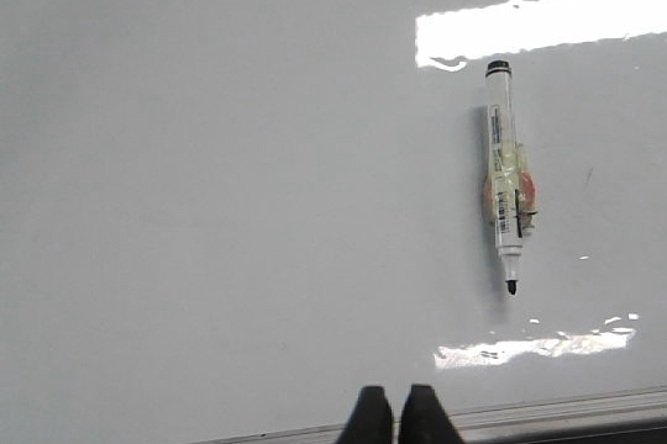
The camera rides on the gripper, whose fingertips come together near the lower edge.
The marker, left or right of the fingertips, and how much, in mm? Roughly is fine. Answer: Right: 64 mm.
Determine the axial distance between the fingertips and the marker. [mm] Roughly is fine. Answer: ~246 mm.
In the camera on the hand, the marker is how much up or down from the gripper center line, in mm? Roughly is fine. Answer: Up: 8 mm.
